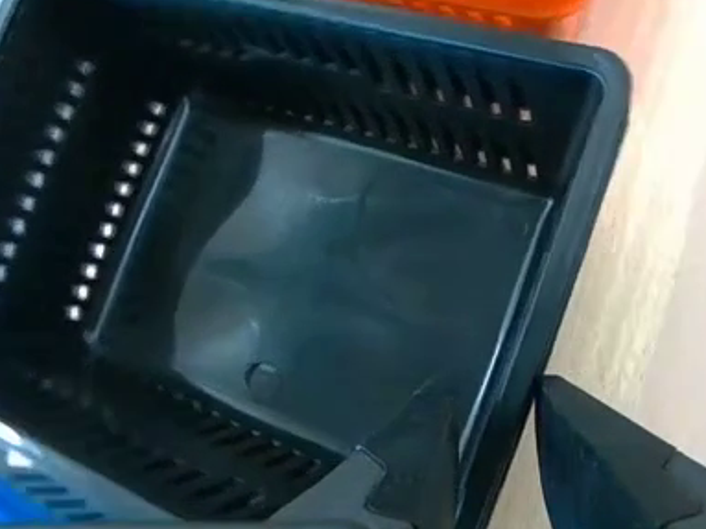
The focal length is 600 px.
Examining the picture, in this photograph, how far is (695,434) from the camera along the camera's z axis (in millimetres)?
274

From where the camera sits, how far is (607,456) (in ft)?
0.22

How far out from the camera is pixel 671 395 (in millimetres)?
283

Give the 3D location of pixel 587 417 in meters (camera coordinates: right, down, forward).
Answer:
(0.033, 0.022, 0.080)

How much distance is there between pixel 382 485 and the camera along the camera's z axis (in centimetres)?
6.4

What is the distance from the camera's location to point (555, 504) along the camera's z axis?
0.08m

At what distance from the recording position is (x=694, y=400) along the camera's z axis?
0.911ft

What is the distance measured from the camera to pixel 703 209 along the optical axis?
0.30m

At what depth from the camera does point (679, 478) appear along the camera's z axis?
0.06m

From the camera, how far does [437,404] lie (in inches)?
3.46
